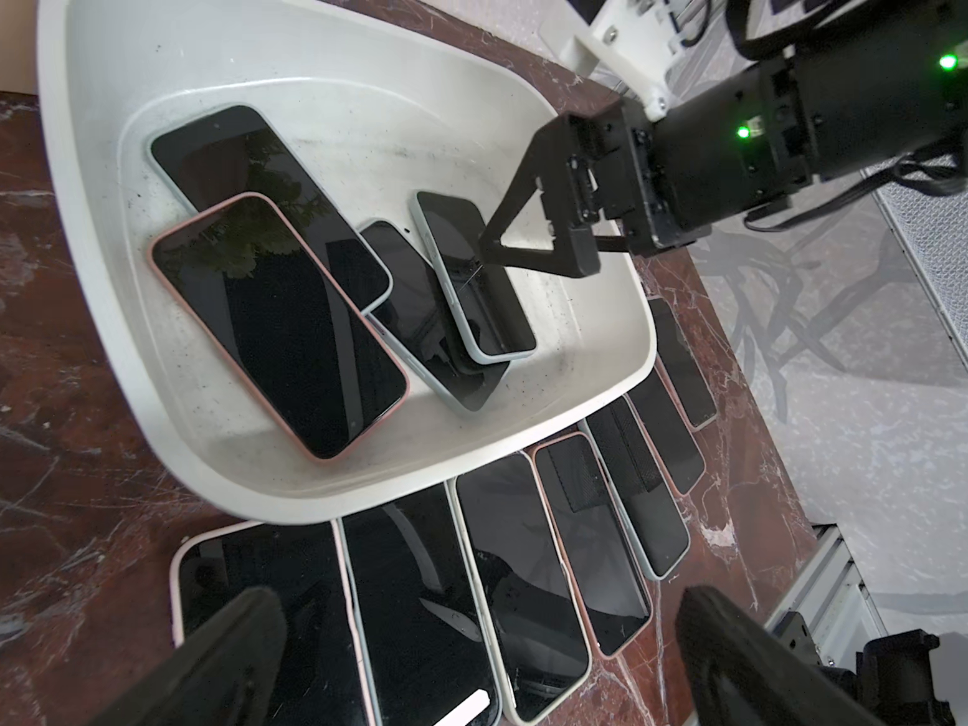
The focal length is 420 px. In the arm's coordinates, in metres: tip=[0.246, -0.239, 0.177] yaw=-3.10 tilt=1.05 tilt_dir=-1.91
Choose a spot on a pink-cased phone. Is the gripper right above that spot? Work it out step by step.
Pink-cased phone: at (278, 323)
Where the gripper would land: (311, 603)
Error right in the image ≈ -0.046 m
Error up in the image ≈ 0.133 m
Image right, in the arm's axes = (cos(yaw), sin(yaw)) = (cos(-3.10), sin(-3.10)) = (-0.999, -0.042)
Image up, in the arm's axes = (-sin(yaw), cos(yaw)) = (0.042, -0.999)
Move = error right × image right + error up × image up = -0.046 × (-0.999, -0.042) + 0.133 × (0.042, -0.999) = (0.052, -0.131) m
New position = tip + move = (0.246, -0.239) + (0.052, -0.131) = (0.298, -0.370) m
Length of the move = √(0.052² + (-0.131)²) = 0.141 m
Lined up (within 0.02 m)? 0.141 ≥ 0.02, so no
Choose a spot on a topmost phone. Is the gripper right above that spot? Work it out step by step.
Topmost phone: at (475, 285)
Where the gripper would land: (311, 603)
Error right in the image ≈ 0.087 m
Error up in the image ≈ 0.212 m
Image right, in the arm's axes = (cos(yaw), sin(yaw)) = (cos(-3.10), sin(-3.10)) = (-0.999, -0.042)
Image up, in the arm's axes = (-sin(yaw), cos(yaw)) = (0.042, -0.999)
Move = error right × image right + error up × image up = 0.087 × (-0.999, -0.042) + 0.212 × (0.042, -0.999) = (-0.078, -0.215) m
New position = tip + move = (0.246, -0.239) + (-0.078, -0.215) = (0.168, -0.454) m
Length of the move = √((-0.078)² + (-0.215)²) = 0.229 m
Lined up (within 0.02 m)? 0.229 ≥ 0.02, so no
